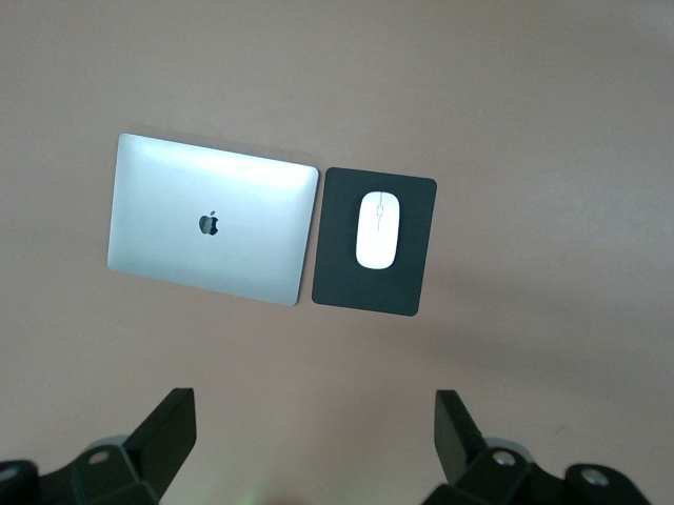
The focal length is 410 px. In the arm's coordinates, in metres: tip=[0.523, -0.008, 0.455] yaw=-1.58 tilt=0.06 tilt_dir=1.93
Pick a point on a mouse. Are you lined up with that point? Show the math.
Mouse: pixel (380, 205)
Spot straight below the gripper: (350, 265)
Error right in the picture ≈ 0.045 m
Error up in the picture ≈ 0.088 m
Picture right, in the arm's axes = (cos(yaw), sin(yaw)) = (cos(-1.58), sin(-1.58)) = (-0.009, -1.000)
Picture up, in the arm's axes = (-sin(yaw), cos(yaw)) = (1.000, -0.009)
Move = error right * picture right + error up * picture up = 0.045 * (-0.009, -1.000) + 0.088 * (1.000, -0.009) = (0.088, -0.046) m
Target = tip + move = (0.523, -0.008) + (0.088, -0.046) = (0.611, -0.054) m
Distance to move = sqrt(0.088^2 + (-0.046)^2) = 0.099 m
Lined up (within 0.02 m)? 0.099 >= 0.02, so no
